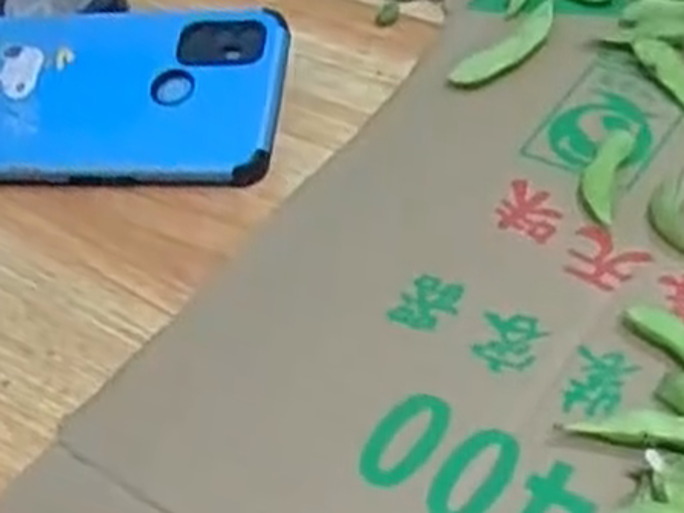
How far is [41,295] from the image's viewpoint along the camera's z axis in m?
0.41

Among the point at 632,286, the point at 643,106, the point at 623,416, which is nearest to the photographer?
the point at 623,416

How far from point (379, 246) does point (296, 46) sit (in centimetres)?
12.9

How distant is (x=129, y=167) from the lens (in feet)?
1.46

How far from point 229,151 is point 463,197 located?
0.305ft

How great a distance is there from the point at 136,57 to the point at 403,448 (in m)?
0.20

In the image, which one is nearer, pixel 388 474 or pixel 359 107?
pixel 388 474

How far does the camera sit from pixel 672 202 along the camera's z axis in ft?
1.24

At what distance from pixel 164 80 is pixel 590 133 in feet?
0.54

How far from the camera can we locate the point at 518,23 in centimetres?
45.6

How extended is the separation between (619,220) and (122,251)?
175 mm

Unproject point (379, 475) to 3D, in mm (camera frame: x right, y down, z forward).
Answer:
(11, 64, 337)

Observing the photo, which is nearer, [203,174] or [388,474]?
[388,474]

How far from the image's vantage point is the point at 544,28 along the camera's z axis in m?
0.45

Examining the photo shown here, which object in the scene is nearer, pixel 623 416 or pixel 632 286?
pixel 623 416

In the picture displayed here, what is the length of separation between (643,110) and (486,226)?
7.6 centimetres

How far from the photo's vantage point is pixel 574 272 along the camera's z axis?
1.231ft

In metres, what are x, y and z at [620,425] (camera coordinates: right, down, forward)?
(0.078, 0.047, 0.326)

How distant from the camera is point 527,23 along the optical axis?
1.488 feet

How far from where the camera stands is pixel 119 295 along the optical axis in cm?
40.8

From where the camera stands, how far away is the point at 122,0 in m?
0.52

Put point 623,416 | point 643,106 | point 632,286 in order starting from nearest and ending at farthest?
point 623,416
point 632,286
point 643,106

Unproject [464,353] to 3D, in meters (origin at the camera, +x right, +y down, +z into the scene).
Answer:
(0.038, 0.030, 0.361)
